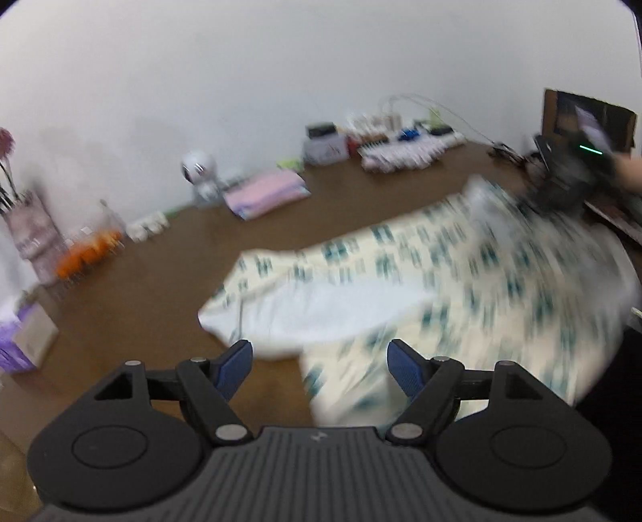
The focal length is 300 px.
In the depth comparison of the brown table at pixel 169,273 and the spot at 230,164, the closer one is the brown table at pixel 169,273.
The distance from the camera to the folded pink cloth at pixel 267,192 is 55.2 cm.
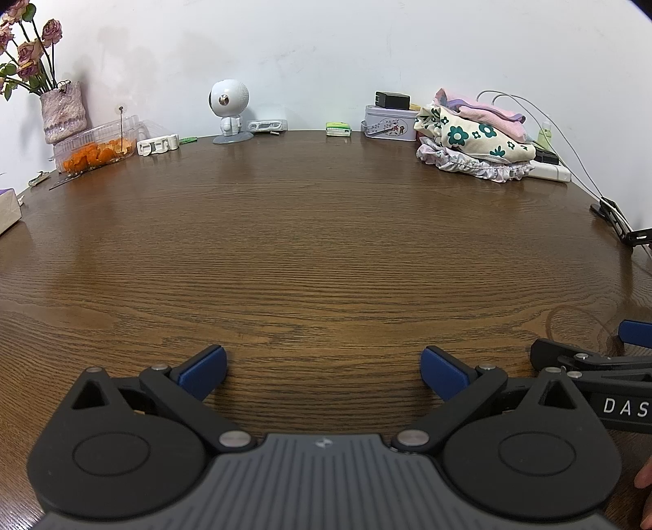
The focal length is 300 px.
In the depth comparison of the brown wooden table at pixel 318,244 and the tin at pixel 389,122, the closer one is the brown wooden table.
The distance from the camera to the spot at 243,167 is 41.4 cm.
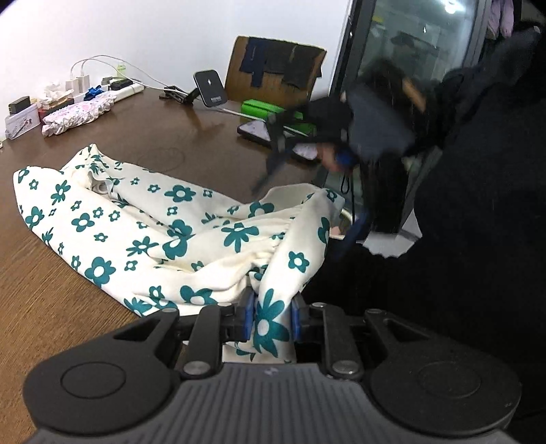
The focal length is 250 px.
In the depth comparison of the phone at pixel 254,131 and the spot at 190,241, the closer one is the spot at 190,241.
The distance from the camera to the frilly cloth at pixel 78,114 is 39.7 cm.
